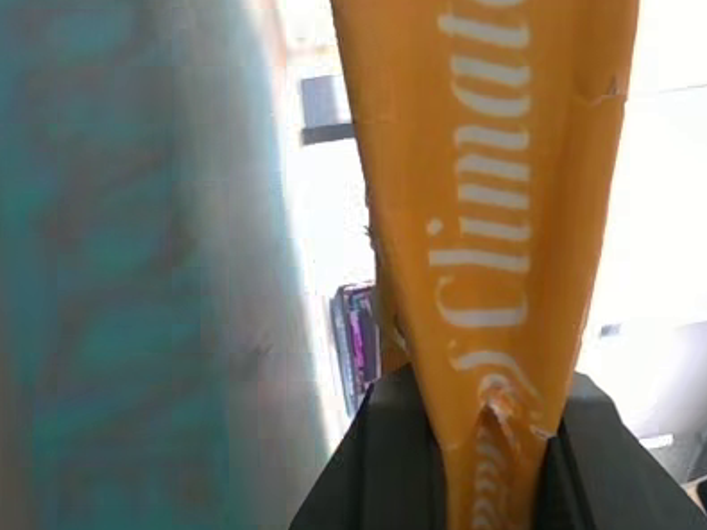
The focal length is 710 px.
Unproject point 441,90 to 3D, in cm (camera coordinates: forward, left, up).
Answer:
(6.6, -0.8, 1.6)

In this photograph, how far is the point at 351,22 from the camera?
6.7 cm

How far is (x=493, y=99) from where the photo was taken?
0.214ft

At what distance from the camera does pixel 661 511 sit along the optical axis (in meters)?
0.06

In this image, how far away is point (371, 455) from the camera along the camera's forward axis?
0.225ft

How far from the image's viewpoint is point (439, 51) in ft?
0.21

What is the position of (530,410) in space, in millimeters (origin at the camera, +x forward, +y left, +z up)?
(68, -18, -14)

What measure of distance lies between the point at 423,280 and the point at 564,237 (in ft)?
0.05

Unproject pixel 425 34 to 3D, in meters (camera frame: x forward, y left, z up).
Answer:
(0.065, -0.007, 0.021)

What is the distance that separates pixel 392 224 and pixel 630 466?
0.108 feet

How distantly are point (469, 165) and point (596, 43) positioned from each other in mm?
16

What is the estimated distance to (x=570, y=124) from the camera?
6.5 cm

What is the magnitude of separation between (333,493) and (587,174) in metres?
0.04

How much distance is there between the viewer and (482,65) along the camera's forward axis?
0.07 m

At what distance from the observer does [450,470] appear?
0.07m

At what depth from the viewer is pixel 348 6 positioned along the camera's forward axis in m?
0.07
